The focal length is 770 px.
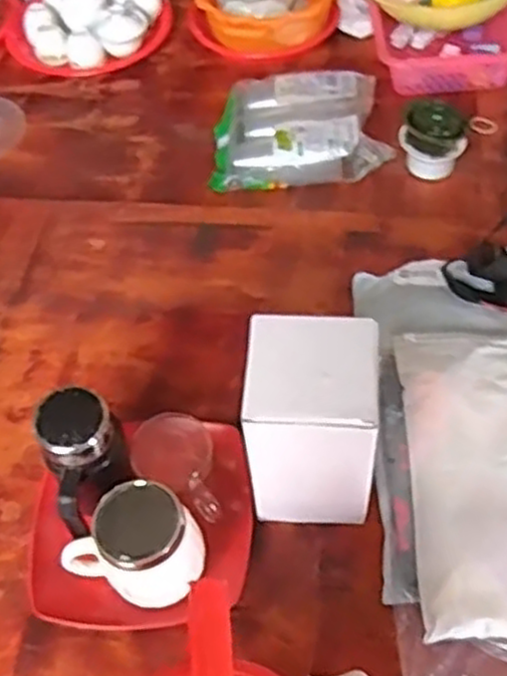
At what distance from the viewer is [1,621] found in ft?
2.366

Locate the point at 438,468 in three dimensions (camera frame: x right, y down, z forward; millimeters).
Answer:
(179, 126, 728)

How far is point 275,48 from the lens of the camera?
1185 millimetres

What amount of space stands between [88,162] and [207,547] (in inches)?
24.80

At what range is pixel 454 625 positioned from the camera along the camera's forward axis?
64.8 centimetres

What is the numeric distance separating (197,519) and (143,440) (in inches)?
3.65

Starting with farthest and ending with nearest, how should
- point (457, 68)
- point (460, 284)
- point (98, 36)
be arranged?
point (98, 36) → point (457, 68) → point (460, 284)

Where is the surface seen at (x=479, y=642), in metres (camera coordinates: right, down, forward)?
(0.199, 0.268, 0.657)

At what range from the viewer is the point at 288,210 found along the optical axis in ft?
3.325

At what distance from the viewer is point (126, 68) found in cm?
123.5

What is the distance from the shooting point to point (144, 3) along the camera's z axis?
128.4 cm

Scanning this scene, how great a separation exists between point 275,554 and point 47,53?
2.929 ft

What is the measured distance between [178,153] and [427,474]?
63.1 cm

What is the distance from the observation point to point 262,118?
107.9 cm

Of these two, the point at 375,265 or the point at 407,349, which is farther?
the point at 375,265

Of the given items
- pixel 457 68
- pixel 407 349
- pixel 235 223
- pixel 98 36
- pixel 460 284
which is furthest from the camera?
pixel 98 36

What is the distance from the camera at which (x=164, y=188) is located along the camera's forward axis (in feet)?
3.593

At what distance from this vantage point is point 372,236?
96.4cm

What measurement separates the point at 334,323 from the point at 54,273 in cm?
46.1

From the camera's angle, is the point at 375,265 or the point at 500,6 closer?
the point at 375,265

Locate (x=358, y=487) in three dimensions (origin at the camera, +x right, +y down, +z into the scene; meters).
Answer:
(0.094, 0.134, 0.679)

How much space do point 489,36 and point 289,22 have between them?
31.3 centimetres

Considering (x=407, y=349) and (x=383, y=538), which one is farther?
(x=407, y=349)
